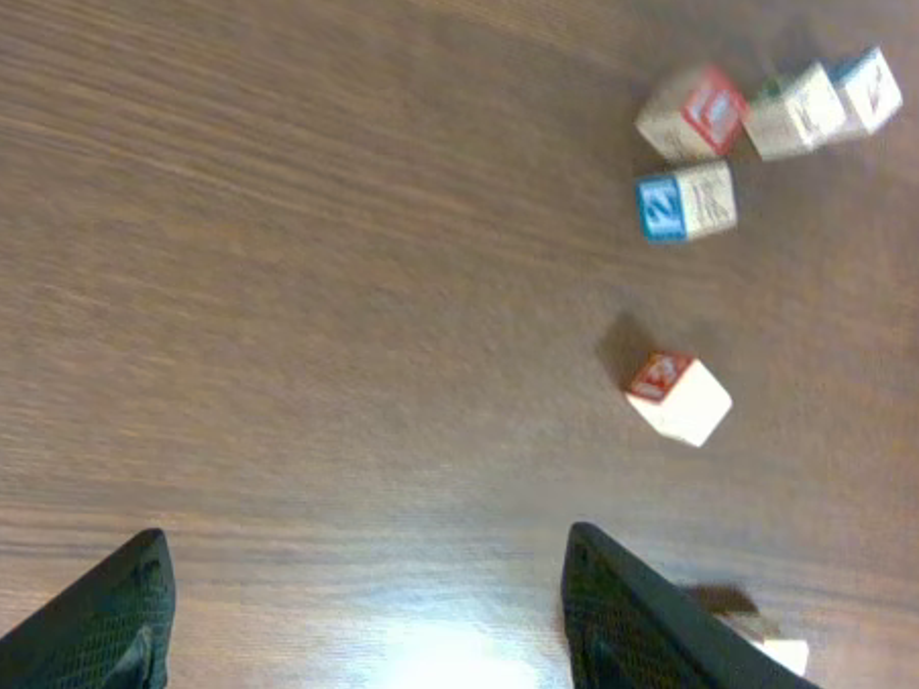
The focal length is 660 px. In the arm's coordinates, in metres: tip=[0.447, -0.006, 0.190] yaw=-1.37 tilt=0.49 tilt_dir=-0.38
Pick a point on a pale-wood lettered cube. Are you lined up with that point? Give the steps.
Pale-wood lettered cube: pixel (677, 394)
Spot straight below the gripper: (241, 383)
Gap right in the picture ~ 0.204 m
Gap up in the picture ~ -0.008 m
Picture right, in the arm's axes = (cos(yaw), sin(yaw)) = (cos(-1.37), sin(-1.37)) = (0.199, -0.980)
Picture up, in the arm's axes = (-sin(yaw), cos(yaw)) = (0.980, 0.199)
Move = gap right * picture right + gap up * picture up = 0.204 * (0.199, -0.980) + (-0.008) * (0.980, 0.199) = (0.033, -0.202) m
Goal = tip + move = (0.447, -0.006) + (0.033, -0.202) = (0.480, -0.208) m
Distance to move = sqrt(0.033**2 + (-0.202)**2) = 0.205 m
Lined up (within 0.02 m)? 0.205 >= 0.02, so no
